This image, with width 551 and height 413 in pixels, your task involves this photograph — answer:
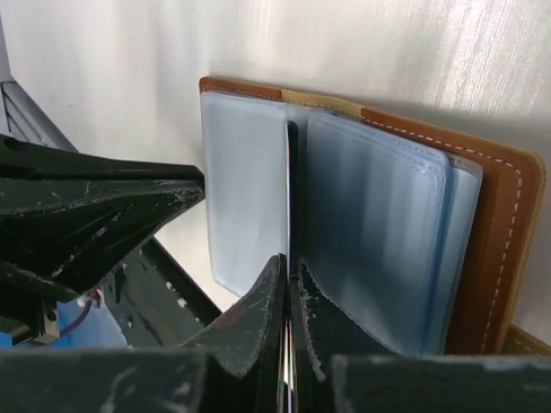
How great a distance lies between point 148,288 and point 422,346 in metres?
0.256

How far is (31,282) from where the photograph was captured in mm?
196

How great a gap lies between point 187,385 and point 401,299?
0.102m

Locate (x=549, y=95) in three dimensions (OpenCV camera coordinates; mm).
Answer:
(62, -25, 95)

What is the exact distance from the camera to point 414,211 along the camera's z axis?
0.113 m

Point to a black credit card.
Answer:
(291,172)

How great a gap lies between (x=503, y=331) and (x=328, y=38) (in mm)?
102

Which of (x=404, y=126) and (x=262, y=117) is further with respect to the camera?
(x=262, y=117)

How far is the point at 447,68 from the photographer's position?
113mm

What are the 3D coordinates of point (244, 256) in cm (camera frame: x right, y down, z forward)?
(-1.3, 2.2, 19.5)

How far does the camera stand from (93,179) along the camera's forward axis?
19.5 cm

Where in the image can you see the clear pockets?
[381, 236]

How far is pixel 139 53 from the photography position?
0.260 m

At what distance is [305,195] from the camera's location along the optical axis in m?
0.152

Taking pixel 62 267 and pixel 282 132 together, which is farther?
pixel 62 267

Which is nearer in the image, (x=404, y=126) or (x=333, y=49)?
(x=404, y=126)

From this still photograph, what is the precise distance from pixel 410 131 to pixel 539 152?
0.106ft

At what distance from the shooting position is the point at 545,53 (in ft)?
0.307

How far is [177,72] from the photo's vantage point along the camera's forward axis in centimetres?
22.9
